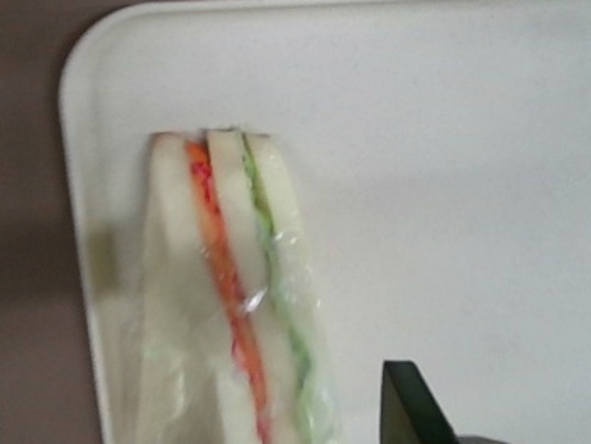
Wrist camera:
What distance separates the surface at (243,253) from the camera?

Seen from the camera, the surface at (243,253) lies at a depth of 23.1 cm.

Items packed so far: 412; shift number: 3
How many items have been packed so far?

412 items.

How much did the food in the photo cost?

Can't tell from the photo.

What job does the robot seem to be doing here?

Probably picking up or placing a wrapped sandwich.

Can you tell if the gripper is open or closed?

Not clear; only part of it shows.

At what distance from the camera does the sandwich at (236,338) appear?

The distance between the lens and the sandwich at (236,338) is 21.9 cm.

